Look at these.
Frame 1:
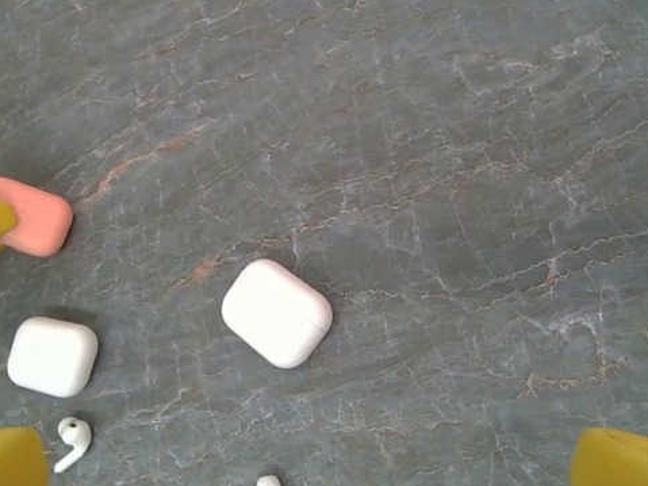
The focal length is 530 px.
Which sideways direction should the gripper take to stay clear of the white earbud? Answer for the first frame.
right
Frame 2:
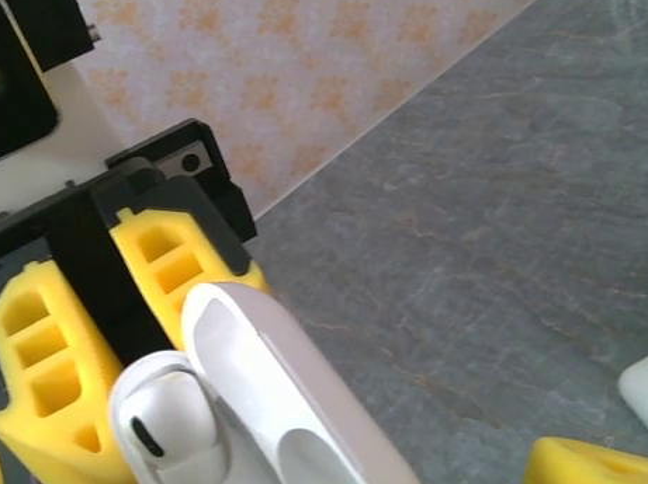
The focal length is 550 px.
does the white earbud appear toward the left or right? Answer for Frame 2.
left
